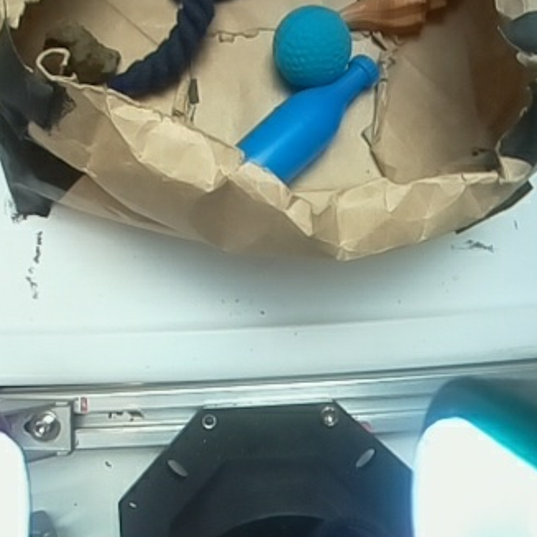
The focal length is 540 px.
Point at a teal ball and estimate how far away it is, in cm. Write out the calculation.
Pixel: (314, 45)
Endpoints: (305, 7), (318, 85)
Size in pixels = sqrt((318 - 305)^2 + (85 - 7)^2) = 79 px
Physical size: about 4.0 cm
Distance = focal length * physical size / size in pixels = 540 * 4.0 / 79 = 27.3 cm
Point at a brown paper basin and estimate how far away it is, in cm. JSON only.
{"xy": [194, 173], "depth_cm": 18.5}
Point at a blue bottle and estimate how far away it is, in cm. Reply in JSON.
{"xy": [307, 120], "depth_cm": 27.8}
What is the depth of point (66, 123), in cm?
19.3
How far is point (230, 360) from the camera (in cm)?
28.7
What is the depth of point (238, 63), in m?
0.302
